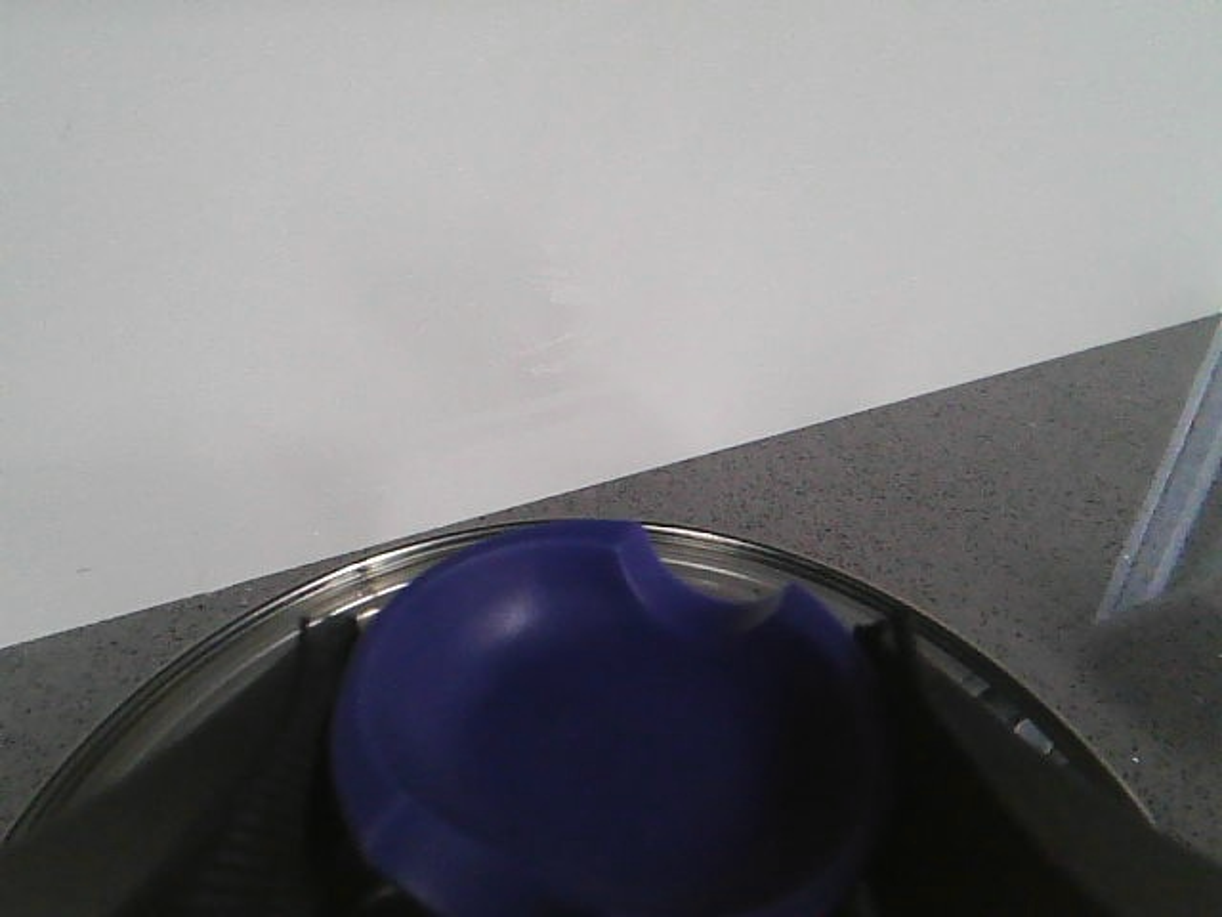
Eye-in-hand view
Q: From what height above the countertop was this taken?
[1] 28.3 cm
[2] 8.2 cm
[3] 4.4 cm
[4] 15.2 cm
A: 1
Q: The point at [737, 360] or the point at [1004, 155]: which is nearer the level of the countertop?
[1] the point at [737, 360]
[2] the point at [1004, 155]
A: 1
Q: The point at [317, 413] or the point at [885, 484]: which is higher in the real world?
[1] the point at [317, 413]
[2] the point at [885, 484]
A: 1
